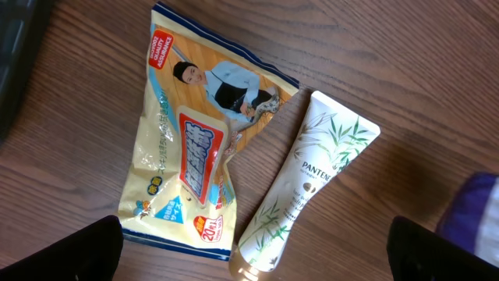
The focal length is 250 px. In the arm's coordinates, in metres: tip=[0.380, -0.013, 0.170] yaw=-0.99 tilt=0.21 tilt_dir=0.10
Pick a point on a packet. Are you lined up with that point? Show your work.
Packet: at (217, 93)
Spot straight below the gripper: (235, 139)
Offset right in the image ≈ -0.014 m
Offset up in the image ≈ 0.040 m
Image right, in the arm's axes = (cos(yaw), sin(yaw)) = (cos(-0.99), sin(-0.99)) = (0.549, -0.836)
Image up, in the arm's axes = (-sin(yaw), cos(yaw)) = (0.836, 0.549)
Move = offset right · image right + offset up · image up = -0.014 · (0.549, -0.836) + 0.040 · (0.836, 0.549) = (0.026, 0.034) m
Goal = tip + move = (0.380, -0.013) + (0.026, 0.034) = (0.406, 0.021) m
Distance to move = √(0.026² + 0.034²) = 0.043 m
Lined up (within 0.02 m)? 0.043 ≥ 0.02, so no
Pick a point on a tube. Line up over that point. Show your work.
Tube: at (337, 133)
Spot straight below the gripper: (235, 139)
Offset right in the image ≈ 0.097 m
Offset up in the image ≈ 0.002 m
Image right, in the arm's axes = (cos(yaw), sin(yaw)) = (cos(-0.99), sin(-0.99)) = (0.549, -0.836)
Image up, in the arm's axes = (-sin(yaw), cos(yaw)) = (0.836, 0.549)
Move = offset right · image right + offset up · image up = 0.097 · (0.549, -0.836) + 0.002 · (0.836, 0.549) = (0.055, -0.080) m
Goal = tip + move = (0.380, -0.013) + (0.055, -0.080) = (0.435, -0.093) m
Distance to move = √(0.055² + (-0.080)²) = 0.097 m
Lined up before moving (within 0.02 m)? 0.097 ≥ 0.02, so no
